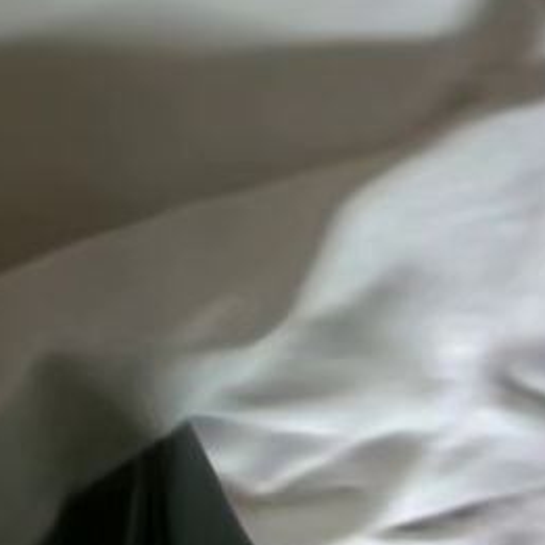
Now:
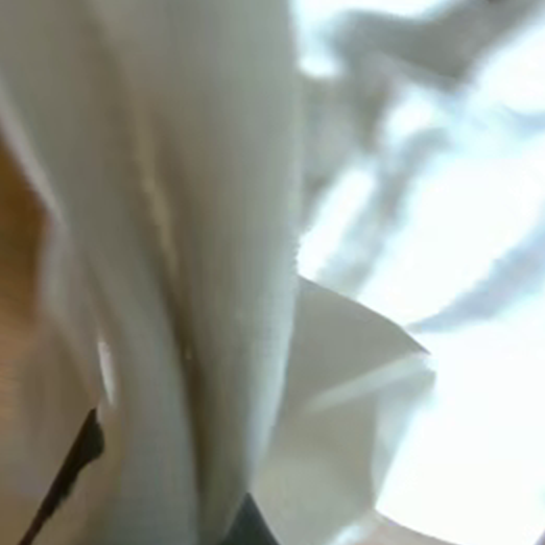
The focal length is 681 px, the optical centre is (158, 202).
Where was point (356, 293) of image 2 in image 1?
out of view
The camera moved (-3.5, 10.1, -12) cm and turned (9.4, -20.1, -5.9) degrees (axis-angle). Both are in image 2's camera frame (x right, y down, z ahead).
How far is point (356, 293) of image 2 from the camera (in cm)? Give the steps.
Match in image 1: out of view, so can't triangulate
Depth by eye ~ 25.4 cm
